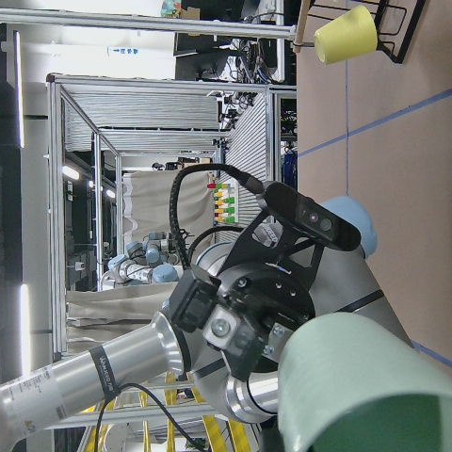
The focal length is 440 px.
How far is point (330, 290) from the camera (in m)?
0.410
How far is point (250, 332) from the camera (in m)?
0.306
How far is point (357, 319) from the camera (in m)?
0.189
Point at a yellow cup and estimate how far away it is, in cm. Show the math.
Position in the image: (347, 37)
Opposite edges: (315, 45), (374, 25)
Size in the image = √((374 − 315)² + (45 − 25)²) = 62 px
Real size ≈ 9.5 cm
Depth = focal length × real size / size in the image = 440 × 9.5 / 62 = 67.4 cm
